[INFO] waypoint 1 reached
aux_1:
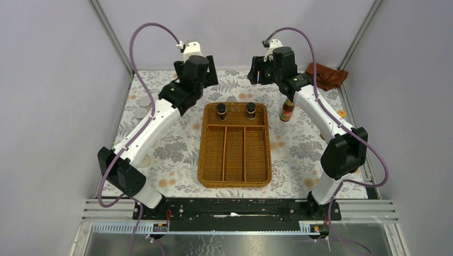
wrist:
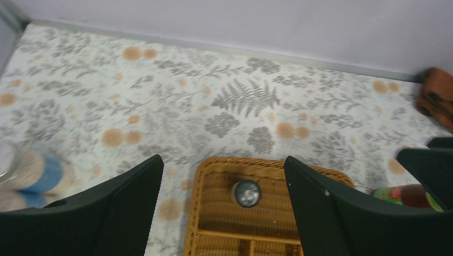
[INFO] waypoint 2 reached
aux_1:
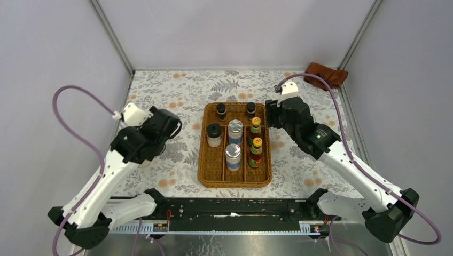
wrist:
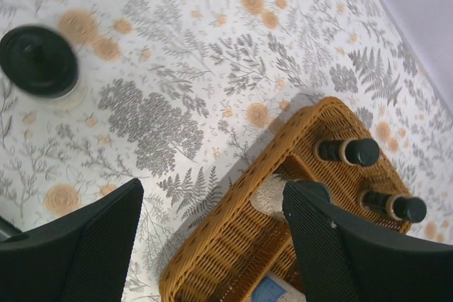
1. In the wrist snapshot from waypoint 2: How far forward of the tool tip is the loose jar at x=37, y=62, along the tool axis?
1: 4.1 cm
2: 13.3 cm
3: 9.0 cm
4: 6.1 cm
2
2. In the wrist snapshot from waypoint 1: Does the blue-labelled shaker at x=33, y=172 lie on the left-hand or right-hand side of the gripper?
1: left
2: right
1
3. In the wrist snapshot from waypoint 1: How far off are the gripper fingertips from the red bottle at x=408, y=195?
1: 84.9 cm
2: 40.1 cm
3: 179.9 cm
2
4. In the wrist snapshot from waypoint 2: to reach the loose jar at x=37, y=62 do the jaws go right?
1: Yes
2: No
2
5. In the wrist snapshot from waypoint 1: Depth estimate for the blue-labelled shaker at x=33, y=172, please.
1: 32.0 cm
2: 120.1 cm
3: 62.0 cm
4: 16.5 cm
1
